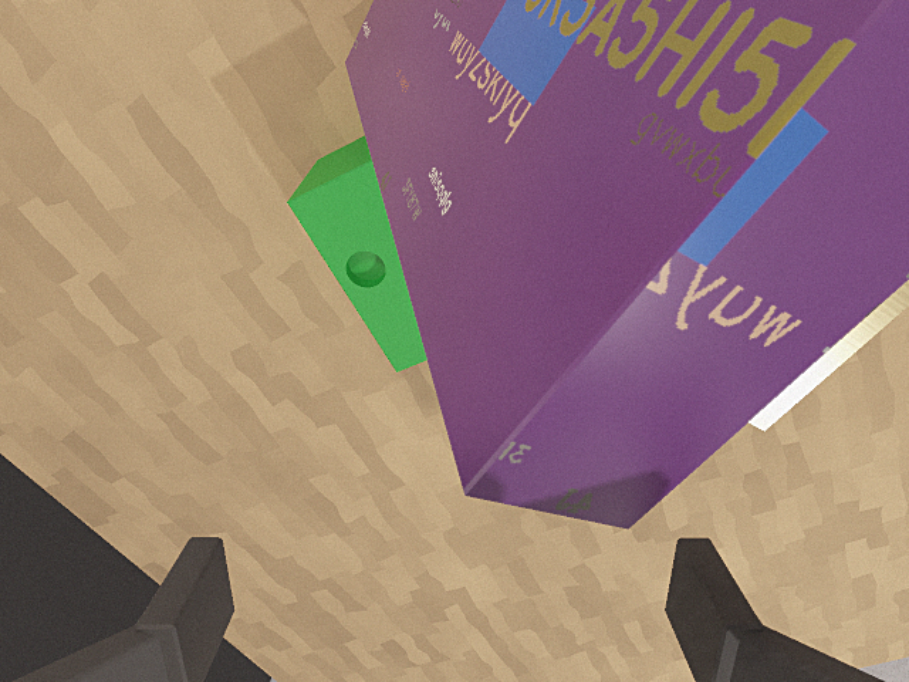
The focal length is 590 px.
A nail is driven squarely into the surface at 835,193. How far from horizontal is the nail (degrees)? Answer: 76
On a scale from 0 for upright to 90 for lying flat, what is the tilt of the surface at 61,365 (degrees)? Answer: 90
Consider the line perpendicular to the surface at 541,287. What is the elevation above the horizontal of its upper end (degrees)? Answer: 14
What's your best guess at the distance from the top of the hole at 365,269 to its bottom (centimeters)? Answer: 0.7
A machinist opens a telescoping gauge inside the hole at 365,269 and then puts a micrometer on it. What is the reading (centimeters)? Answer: 1.6
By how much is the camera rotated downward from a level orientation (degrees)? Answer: 58
